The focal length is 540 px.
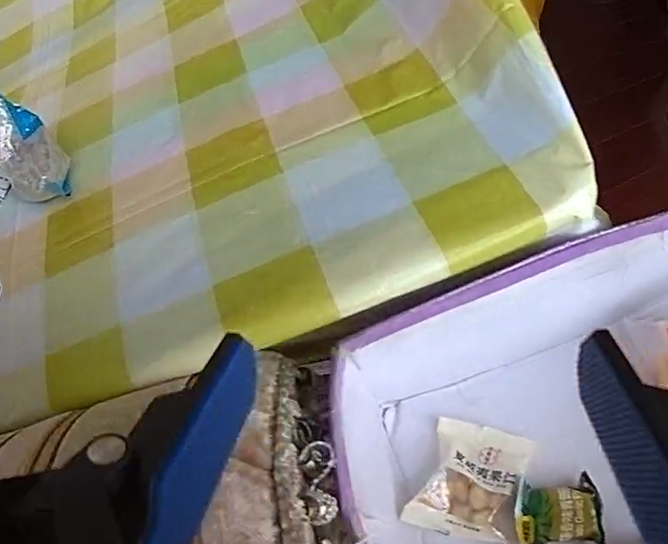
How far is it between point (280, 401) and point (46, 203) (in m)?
0.225

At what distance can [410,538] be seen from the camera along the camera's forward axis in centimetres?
29.6

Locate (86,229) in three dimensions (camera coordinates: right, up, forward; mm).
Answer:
(-160, 23, 319)

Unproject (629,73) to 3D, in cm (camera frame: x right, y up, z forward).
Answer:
(72.2, 48.1, 111.1)

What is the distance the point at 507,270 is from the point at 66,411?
247mm

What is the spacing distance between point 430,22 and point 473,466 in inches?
11.18

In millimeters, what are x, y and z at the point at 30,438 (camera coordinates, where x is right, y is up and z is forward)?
(-148, -83, 221)

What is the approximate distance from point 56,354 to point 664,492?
29.4cm

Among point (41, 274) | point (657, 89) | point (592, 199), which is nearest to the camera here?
point (592, 199)

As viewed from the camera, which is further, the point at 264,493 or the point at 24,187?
the point at 24,187

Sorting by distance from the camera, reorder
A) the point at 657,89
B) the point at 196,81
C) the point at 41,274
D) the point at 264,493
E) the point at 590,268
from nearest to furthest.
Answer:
1. the point at 264,493
2. the point at 590,268
3. the point at 41,274
4. the point at 196,81
5. the point at 657,89

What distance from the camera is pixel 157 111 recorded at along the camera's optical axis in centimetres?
37.0

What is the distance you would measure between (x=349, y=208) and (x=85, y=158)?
214mm

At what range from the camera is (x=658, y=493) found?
67 millimetres

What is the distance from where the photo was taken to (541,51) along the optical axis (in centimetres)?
26.8

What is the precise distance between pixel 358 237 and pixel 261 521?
0.145 metres

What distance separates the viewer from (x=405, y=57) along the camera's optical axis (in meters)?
0.330

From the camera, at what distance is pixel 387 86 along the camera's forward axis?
1.063 feet

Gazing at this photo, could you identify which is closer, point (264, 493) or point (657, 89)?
point (264, 493)

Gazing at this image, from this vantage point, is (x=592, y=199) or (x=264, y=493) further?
(x=592, y=199)

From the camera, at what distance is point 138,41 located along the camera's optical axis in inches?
17.15

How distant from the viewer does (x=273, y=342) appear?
0.262 meters

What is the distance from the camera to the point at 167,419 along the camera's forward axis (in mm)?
89
